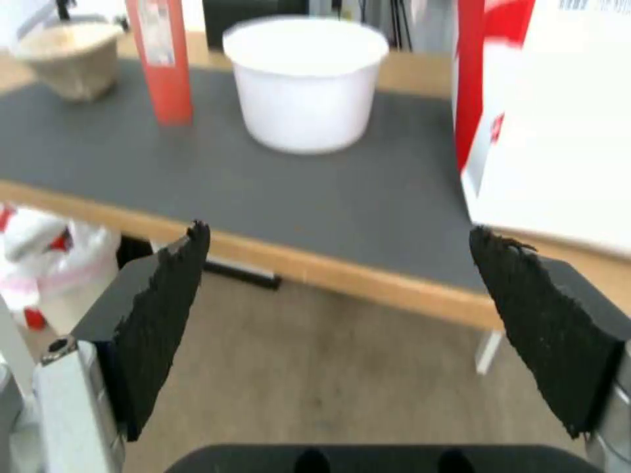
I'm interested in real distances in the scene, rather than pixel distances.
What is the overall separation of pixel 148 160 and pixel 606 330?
477mm

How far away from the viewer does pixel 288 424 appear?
991 millimetres

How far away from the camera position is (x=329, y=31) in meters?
0.543

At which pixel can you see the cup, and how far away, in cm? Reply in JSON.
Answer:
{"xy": [160, 62], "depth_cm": 44.6}

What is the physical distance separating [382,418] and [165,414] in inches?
27.13

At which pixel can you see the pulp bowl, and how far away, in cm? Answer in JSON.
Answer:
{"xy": [70, 57], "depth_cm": 48.0}

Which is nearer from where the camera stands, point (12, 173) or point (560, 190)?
point (560, 190)

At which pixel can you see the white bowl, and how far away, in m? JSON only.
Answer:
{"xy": [307, 82], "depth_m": 0.370}

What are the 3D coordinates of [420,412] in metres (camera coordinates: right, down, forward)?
(0.339, 0.430, 1.035)

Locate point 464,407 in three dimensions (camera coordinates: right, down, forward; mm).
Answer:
(491, 426, 1051)

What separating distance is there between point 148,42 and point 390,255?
0.389 m

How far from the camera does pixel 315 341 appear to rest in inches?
47.35

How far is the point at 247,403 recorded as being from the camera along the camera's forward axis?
1.029m

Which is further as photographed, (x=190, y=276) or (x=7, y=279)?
(x=7, y=279)

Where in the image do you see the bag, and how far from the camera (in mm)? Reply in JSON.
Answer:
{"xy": [552, 125], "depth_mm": 282}

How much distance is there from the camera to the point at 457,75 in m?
0.363

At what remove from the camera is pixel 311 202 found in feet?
1.227

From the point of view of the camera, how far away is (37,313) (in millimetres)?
1105

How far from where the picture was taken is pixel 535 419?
103.1cm

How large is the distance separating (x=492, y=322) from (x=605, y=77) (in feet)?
0.575

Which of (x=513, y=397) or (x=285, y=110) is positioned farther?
(x=513, y=397)
